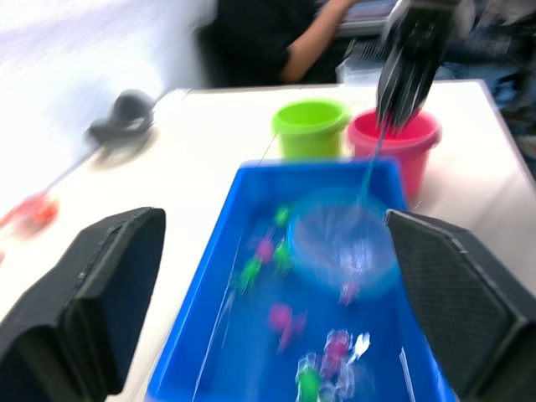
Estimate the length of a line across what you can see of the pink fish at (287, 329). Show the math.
Actual size ≈ 3.0 cm
Endpoints: (268, 322), (299, 334)
Size in pixels = sqrt((299 - 268)^2 + (334 - 322)^2) = 33 px
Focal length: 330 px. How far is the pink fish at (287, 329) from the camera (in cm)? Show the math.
Depth = focal length * actual size / size in pixels = 330 * 3.0 / 33 = 30.0 cm
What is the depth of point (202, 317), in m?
0.28
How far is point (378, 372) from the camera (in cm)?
25.6
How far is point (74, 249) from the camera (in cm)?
6.7
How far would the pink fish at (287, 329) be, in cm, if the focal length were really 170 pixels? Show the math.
Depth = focal length * actual size / size in pixels = 170 * 3.0 / 33 = 15.5 cm
